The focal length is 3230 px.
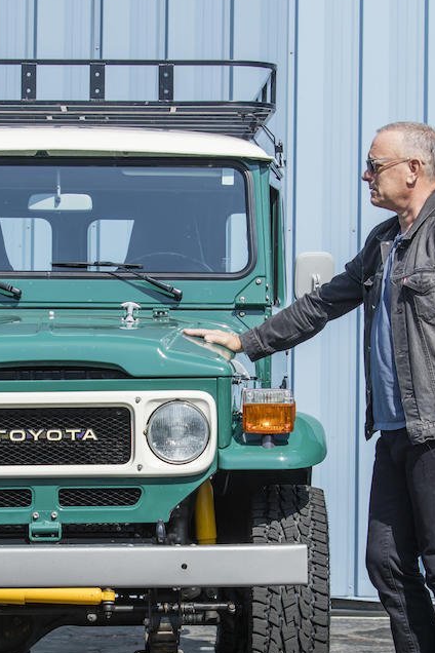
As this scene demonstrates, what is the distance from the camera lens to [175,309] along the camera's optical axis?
485 inches

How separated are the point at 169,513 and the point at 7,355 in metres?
0.75

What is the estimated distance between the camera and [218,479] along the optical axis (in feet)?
36.2

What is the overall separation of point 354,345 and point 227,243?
6023 millimetres

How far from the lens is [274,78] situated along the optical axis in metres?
12.9

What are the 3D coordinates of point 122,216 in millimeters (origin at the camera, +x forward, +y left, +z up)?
(12470, 367, 426)

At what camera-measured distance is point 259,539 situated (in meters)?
10.5

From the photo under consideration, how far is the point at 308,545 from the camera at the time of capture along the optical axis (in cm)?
1063

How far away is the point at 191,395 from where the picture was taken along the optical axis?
10.4 meters

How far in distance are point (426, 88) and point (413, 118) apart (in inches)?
11.1

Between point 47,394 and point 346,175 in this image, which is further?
point 346,175

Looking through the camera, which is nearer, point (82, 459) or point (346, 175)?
point (82, 459)

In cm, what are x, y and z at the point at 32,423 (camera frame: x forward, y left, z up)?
(1043, 60, -31)

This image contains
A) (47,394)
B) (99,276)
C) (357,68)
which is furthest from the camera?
(357,68)

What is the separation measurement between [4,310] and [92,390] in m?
1.68

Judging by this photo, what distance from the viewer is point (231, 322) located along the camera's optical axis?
12377 mm

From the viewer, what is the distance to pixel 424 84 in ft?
60.7

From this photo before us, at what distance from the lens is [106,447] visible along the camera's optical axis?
34.2 ft

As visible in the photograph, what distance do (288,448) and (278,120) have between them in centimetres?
803

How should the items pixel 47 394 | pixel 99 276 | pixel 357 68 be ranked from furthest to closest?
pixel 357 68, pixel 99 276, pixel 47 394

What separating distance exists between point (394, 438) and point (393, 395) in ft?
0.63

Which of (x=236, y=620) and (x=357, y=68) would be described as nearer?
(x=236, y=620)

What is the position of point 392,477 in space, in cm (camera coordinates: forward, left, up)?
(1114, -60, -52)
